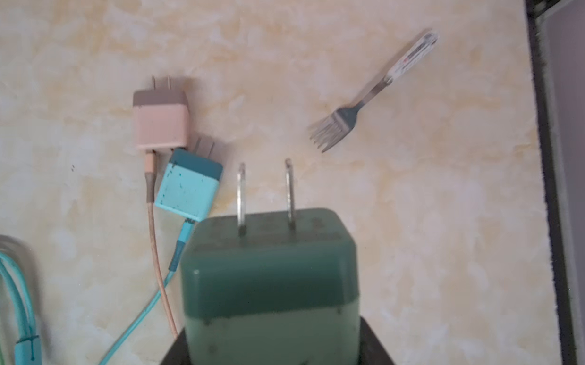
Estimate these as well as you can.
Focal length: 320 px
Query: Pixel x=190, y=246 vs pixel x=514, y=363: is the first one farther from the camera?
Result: No.
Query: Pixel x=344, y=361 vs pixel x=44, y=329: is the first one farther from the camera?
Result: No.
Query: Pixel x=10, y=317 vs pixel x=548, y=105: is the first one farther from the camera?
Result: No.
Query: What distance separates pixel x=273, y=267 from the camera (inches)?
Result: 2.7 in.
